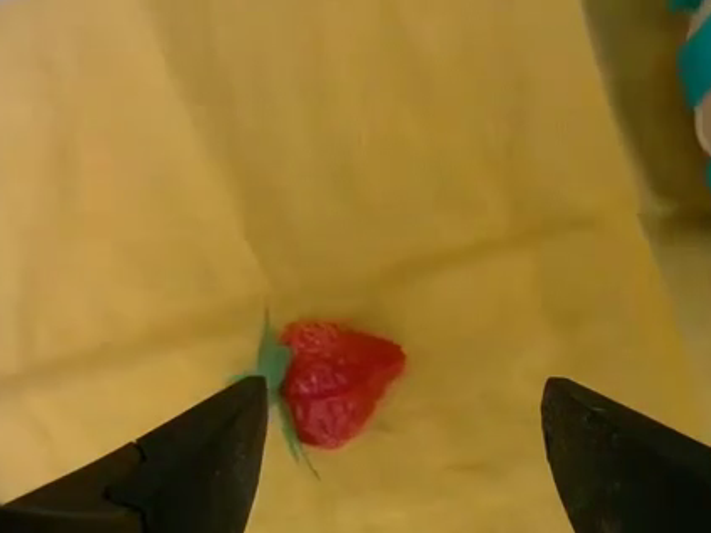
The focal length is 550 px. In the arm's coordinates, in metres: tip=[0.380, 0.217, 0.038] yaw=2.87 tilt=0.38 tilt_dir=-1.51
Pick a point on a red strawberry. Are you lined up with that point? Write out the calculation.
Red strawberry: pixel (347, 362)
Spot straight below the gripper: (415, 376)
Gap right in the picture ≈ -0.017 m
Gap up in the picture ≈ 0.006 m
Picture right, in the arm's axes = (cos(yaw), sin(yaw)) = (cos(2.87), sin(2.87)) = (-0.963, 0.268)
Picture up, in the arm's axes = (-sin(yaw), cos(yaw)) = (-0.268, -0.963)
Move = gap right × picture right + gap up × picture up = -0.017 × (-0.963, 0.268) + 0.006 × (-0.268, -0.963) = (0.015, -0.010) m
Goal = tip + move = (0.380, 0.217) + (0.015, -0.010) = (0.395, 0.207) m
Length of the move = √(0.015² + (-0.010)²) = 0.018 m
Lined up (within 0.02 m)? 0.018 < 0.02, so yes
